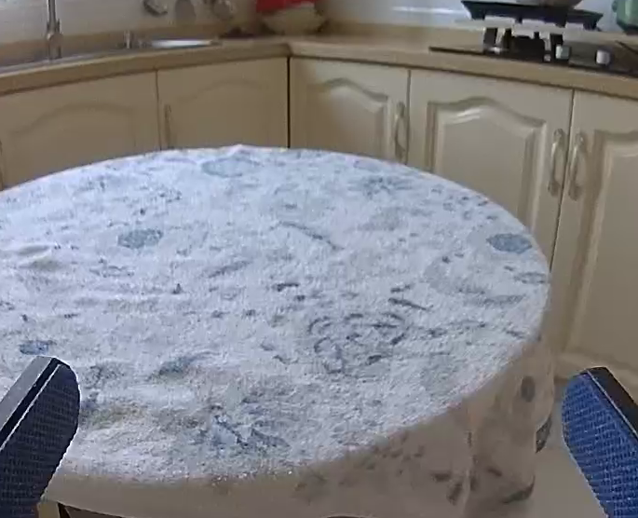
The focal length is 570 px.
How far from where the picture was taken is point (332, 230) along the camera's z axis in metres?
0.541

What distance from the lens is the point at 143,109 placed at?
52.38 inches

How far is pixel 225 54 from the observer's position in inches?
57.05

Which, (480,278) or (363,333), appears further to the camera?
(480,278)

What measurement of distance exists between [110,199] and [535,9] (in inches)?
45.94

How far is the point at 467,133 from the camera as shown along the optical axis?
1358 mm

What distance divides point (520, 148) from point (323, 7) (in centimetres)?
112.6

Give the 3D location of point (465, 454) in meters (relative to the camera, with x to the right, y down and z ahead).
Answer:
(0.081, 0.110, 0.310)

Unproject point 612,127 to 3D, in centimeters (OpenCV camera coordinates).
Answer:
(62.8, -26.9, 112.2)

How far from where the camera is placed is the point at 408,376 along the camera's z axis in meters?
0.330

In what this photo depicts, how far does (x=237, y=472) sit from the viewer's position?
255mm

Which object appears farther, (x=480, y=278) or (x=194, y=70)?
(x=194, y=70)

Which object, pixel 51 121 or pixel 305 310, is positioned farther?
pixel 51 121

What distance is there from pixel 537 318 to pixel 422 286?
9.1 centimetres

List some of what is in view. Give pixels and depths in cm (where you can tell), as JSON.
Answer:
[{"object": "sink", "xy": [93, 49]}, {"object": "round table", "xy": [214, 296], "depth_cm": 41.8}]

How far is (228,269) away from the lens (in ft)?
1.504

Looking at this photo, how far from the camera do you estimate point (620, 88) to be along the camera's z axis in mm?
1078

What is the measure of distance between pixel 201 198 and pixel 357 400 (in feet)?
1.205
